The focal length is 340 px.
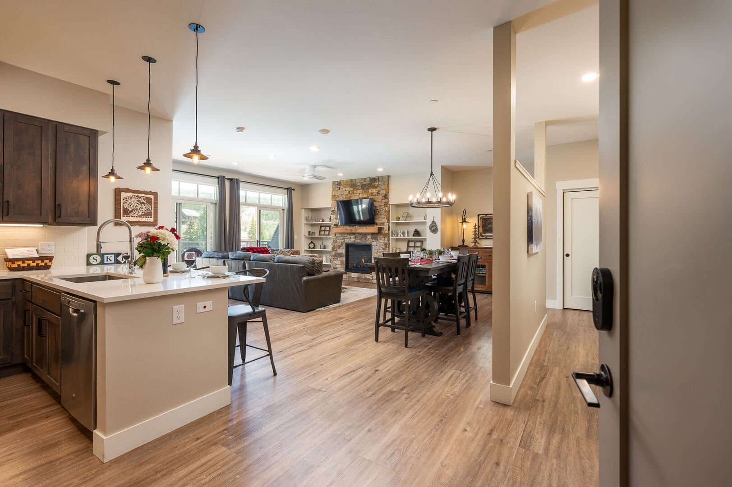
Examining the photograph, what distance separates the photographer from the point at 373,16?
2604 millimetres

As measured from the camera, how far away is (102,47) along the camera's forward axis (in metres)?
3.00

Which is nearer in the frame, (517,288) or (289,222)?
(517,288)

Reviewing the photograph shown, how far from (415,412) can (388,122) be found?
153 inches

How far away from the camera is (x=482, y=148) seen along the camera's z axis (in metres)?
6.46

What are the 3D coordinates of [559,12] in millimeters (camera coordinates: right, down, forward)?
(1419, -1699, 2531)

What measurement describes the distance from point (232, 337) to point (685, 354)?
275cm

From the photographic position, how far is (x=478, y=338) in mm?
4203

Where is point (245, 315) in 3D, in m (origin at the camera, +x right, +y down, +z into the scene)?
(-0.99, 0.59, 2.82)

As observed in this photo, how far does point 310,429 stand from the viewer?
2.22 meters

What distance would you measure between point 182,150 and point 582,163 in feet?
23.5

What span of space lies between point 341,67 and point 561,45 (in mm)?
1967

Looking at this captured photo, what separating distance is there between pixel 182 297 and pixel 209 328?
31 cm

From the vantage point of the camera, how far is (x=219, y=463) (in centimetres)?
189

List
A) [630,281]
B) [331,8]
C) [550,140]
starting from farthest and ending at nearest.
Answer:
[550,140], [331,8], [630,281]

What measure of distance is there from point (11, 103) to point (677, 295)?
512cm

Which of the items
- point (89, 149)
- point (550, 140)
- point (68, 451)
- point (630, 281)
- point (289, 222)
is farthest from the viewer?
point (289, 222)

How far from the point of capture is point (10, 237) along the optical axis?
3484mm

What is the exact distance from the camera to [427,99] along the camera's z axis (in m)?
4.13

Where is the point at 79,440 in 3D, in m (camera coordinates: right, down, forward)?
(-1.75, 1.21, 2.11)

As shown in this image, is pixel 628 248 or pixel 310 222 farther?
pixel 310 222

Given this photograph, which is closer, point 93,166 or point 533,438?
point 533,438

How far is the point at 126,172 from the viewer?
4.37m
